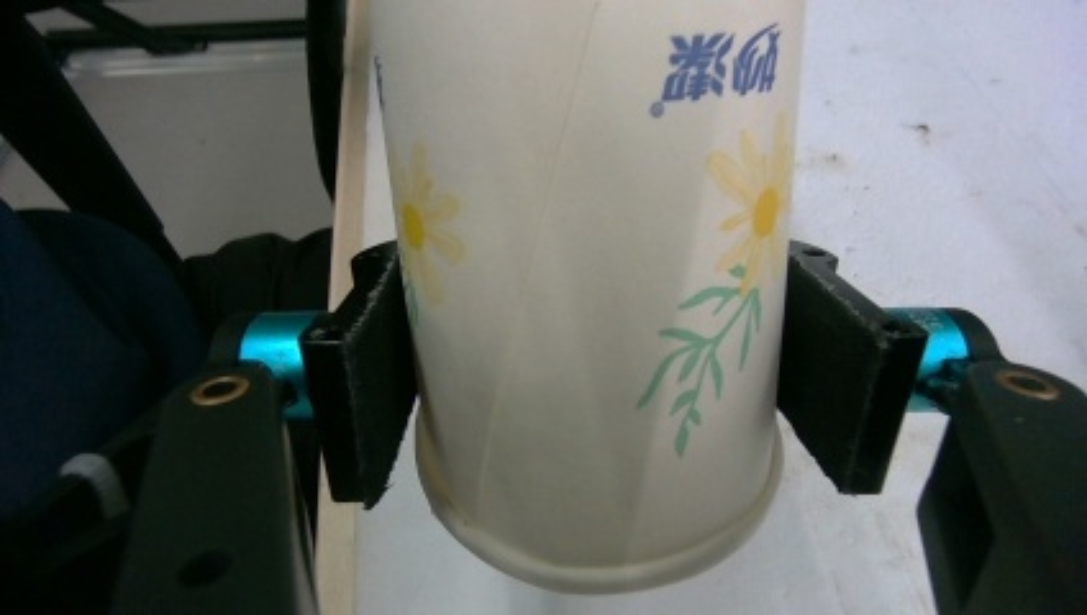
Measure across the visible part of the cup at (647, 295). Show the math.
Real size: about 5.6 cm
Opposite edges: (406, 295), (783, 295)
Apparent size = 783 - 406 = 377 px
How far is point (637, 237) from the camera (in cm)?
6.8
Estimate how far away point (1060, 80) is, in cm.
27.4
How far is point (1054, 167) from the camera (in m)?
0.24
